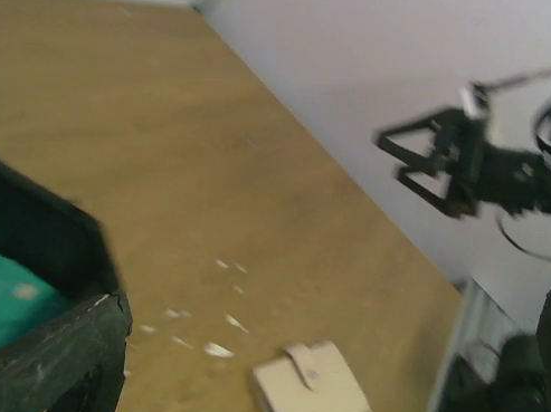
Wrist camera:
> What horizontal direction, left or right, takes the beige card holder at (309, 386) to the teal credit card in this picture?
left
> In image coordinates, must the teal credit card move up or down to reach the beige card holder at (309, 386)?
down
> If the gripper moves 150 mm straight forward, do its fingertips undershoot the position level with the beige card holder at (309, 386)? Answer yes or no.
yes
